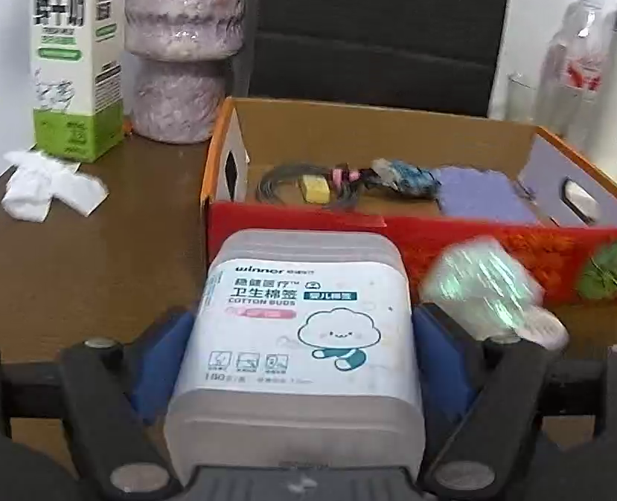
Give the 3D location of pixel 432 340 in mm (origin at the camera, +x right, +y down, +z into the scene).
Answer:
(29, 22, 130)

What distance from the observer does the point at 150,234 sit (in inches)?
16.14

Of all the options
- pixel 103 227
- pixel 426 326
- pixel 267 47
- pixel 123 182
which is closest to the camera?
pixel 426 326

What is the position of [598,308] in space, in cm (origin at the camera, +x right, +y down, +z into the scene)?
(21.7, 4.9, 37.9)

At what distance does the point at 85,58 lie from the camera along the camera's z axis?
1.489 ft

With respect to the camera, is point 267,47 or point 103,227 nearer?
point 103,227

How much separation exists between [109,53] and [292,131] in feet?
0.64

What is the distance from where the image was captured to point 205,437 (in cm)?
11.3

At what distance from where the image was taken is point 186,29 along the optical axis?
500 mm

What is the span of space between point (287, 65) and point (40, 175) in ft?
0.86

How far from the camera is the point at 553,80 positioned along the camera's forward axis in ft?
2.02

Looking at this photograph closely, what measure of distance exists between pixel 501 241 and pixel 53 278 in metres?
0.29

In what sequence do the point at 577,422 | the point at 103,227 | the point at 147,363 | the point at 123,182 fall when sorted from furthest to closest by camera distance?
1. the point at 123,182
2. the point at 103,227
3. the point at 577,422
4. the point at 147,363

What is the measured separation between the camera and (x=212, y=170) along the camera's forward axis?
35.0cm

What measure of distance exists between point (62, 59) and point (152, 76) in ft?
0.35

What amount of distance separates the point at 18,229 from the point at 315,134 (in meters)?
0.28

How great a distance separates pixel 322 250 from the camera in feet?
0.53

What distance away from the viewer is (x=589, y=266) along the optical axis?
1.190 feet

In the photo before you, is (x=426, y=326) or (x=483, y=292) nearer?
(x=426, y=326)

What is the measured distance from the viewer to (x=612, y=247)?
356 mm

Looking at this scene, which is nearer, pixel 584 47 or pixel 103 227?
pixel 103 227

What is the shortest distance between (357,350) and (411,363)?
0.01m

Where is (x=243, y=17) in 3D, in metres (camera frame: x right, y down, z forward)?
(-0.068, -0.240, 0.537)
